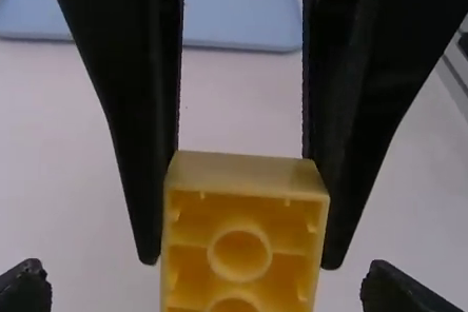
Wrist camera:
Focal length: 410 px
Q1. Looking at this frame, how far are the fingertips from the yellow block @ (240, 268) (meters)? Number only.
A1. 0.015

